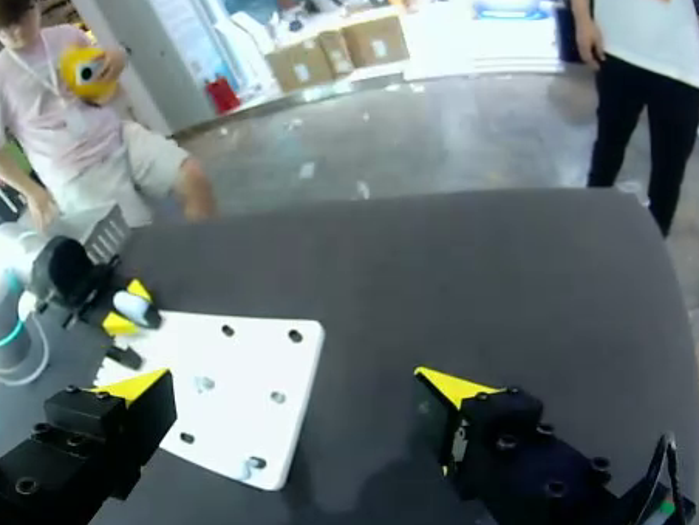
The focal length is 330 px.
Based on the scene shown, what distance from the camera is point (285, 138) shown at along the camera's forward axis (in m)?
2.358

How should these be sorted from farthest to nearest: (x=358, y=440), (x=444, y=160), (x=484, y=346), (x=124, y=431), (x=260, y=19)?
(x=260, y=19) > (x=444, y=160) > (x=484, y=346) > (x=358, y=440) > (x=124, y=431)

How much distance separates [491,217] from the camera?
1.099ft

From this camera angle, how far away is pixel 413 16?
2.949m

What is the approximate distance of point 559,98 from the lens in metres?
1.747

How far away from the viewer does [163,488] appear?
222 mm

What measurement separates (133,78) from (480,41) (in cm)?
354.5

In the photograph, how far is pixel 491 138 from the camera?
162.7 centimetres

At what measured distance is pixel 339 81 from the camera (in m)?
2.669

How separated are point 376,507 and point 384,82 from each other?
9.596 ft

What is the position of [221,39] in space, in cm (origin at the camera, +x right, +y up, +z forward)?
(-126.7, 238.1, 268.9)

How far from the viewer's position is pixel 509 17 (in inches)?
102.15

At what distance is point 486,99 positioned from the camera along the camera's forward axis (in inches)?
76.19

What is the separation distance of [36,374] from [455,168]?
1751 mm

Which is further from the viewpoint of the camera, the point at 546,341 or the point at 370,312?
the point at 370,312

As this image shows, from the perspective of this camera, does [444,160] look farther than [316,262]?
Yes

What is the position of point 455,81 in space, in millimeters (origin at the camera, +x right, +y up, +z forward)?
(899, 1443, 2266)

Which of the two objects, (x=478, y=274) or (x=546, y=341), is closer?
(x=546, y=341)

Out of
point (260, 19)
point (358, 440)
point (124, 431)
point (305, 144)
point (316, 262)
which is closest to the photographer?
point (124, 431)

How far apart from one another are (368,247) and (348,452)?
0.214m

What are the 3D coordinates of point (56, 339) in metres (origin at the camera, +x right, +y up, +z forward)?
(-0.524, -0.145, 0.405)

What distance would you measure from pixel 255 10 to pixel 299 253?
3.803 m

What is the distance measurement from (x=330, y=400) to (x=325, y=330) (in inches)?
2.76
